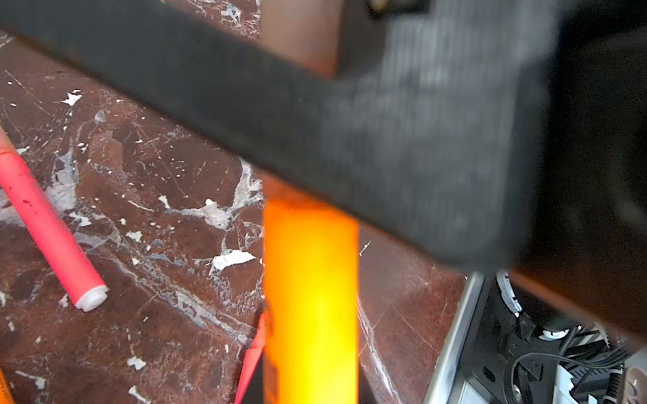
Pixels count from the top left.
In this image, the depth of the capped pink pen at column 37, row 210 is roughly 19.0 centimetres.
The distance from the camera to the surface at column 155, row 155 is 25.0 centimetres.
Between the surface at column 115, row 223 and the surface at column 62, row 258, the nearer to the camera turns out to be the surface at column 62, row 258.
